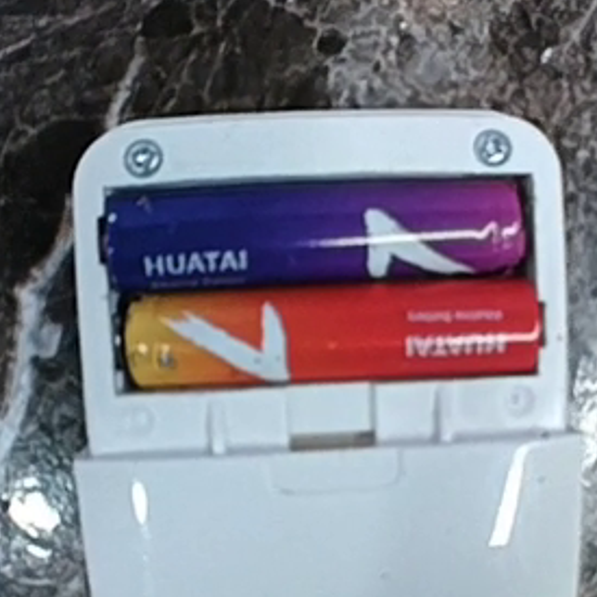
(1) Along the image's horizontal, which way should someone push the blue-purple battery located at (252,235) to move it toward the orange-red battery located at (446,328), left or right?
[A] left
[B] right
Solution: B
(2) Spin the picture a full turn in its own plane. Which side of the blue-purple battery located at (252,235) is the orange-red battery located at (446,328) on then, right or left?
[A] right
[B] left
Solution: A
